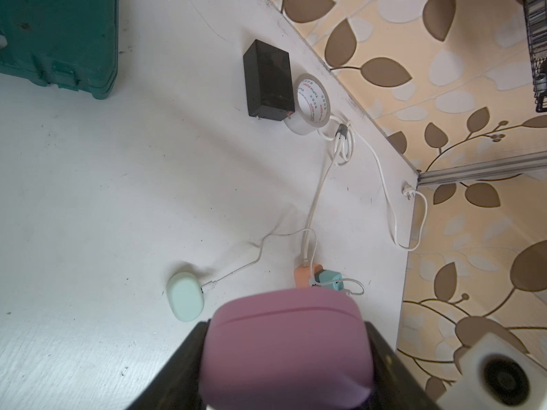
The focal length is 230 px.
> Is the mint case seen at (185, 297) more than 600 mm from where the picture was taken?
No.
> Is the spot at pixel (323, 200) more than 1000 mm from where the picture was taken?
No.
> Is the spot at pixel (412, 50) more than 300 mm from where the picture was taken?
Yes.
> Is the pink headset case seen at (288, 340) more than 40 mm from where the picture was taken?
Yes.
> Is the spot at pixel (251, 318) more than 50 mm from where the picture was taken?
Yes.
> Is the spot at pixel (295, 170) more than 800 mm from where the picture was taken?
No.
